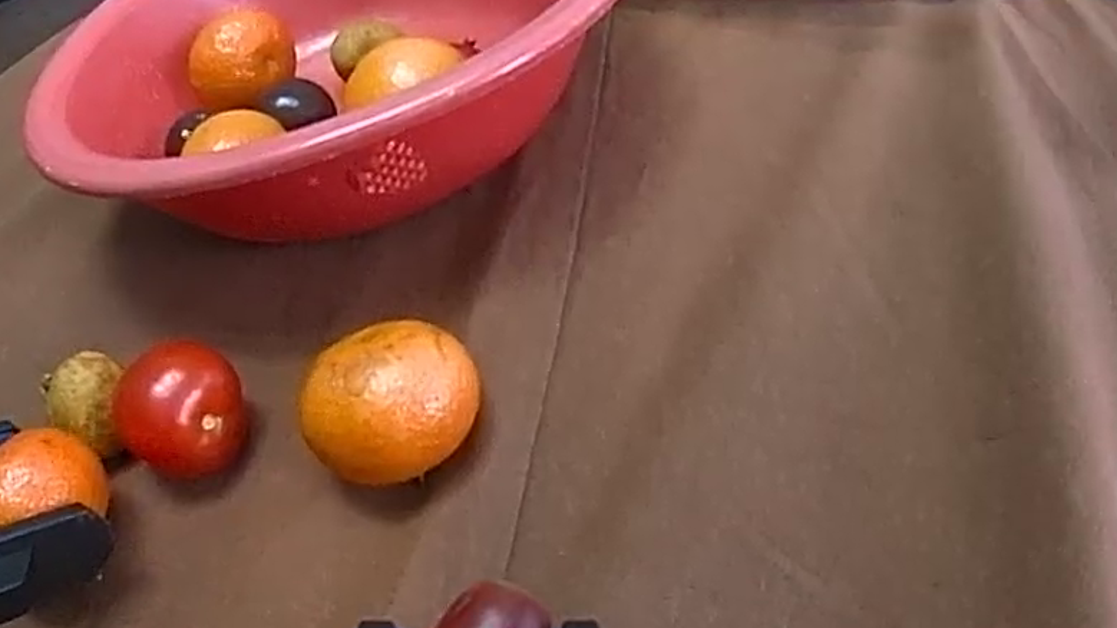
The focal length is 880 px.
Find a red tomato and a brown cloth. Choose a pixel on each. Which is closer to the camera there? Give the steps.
Red tomato: at (179, 405), depth ≈ 19.2 cm
Brown cloth: at (1000, 423), depth ≈ 16.0 cm
Comparison: 16.0 < 19.2
Closer: brown cloth
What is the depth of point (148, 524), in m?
0.20
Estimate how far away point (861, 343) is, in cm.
18.3
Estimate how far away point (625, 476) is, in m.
0.18
